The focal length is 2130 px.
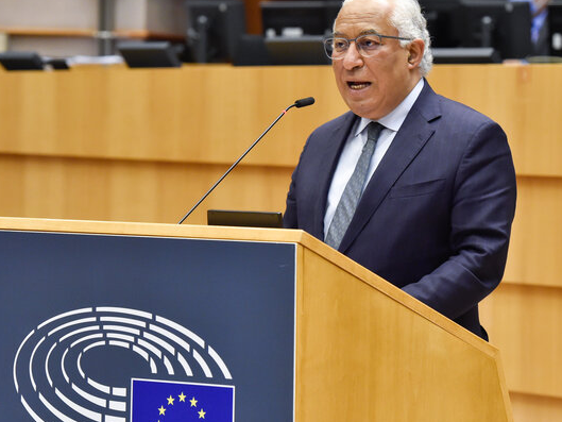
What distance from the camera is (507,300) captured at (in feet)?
20.3

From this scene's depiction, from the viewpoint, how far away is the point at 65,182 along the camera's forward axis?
26.6 feet

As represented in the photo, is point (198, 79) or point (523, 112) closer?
point (523, 112)

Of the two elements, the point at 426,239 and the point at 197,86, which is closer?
the point at 426,239

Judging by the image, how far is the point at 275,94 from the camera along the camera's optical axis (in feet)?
22.6

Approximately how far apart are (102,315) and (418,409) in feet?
1.65

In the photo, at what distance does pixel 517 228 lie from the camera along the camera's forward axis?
240 inches

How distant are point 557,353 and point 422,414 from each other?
9.19ft

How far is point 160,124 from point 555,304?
194cm

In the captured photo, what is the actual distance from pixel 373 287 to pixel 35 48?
44.5 feet

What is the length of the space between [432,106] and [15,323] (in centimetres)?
120

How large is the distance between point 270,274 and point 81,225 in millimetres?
355

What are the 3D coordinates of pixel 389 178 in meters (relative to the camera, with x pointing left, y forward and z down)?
(-0.21, 4.07, -0.06)

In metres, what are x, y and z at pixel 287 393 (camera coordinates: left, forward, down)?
(-0.01, 3.03, 0.26)

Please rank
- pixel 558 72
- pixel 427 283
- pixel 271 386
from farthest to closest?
pixel 558 72, pixel 427 283, pixel 271 386

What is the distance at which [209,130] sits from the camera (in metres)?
7.20

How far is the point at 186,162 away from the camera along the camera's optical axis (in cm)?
736

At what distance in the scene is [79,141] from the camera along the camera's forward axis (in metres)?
7.94

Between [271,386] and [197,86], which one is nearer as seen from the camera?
[271,386]

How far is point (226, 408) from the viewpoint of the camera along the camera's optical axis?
3096 mm

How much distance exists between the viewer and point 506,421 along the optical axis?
3519 mm

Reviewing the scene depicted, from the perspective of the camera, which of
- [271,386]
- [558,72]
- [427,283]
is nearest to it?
[271,386]

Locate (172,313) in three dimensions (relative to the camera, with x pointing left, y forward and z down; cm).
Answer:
(16, 315, 15)
